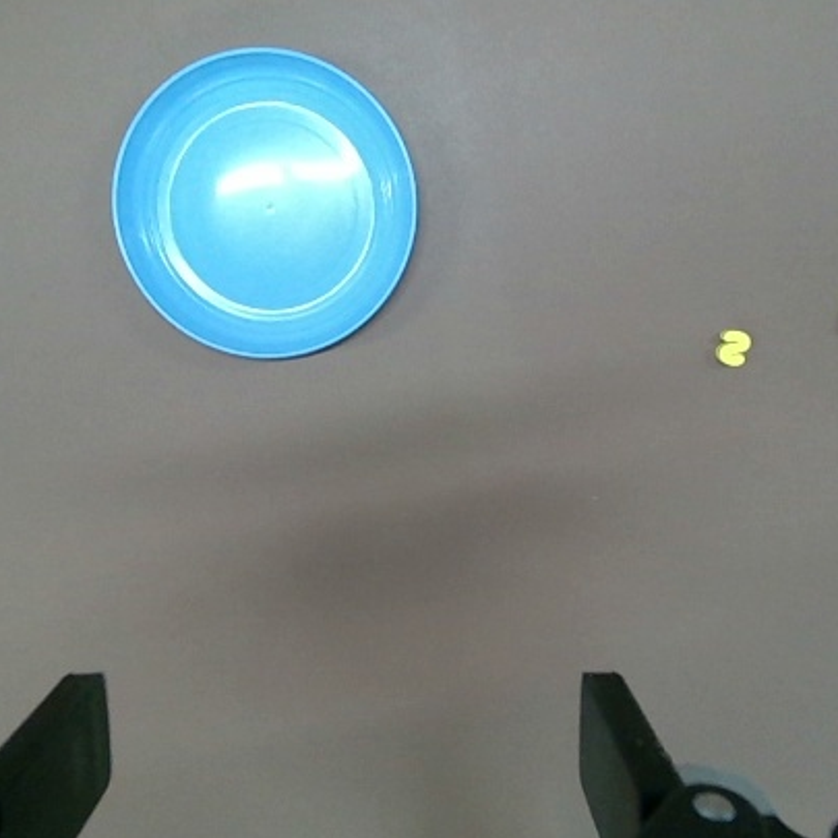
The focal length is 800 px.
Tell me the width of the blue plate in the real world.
20 centimeters
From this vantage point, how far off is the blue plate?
53 centimeters
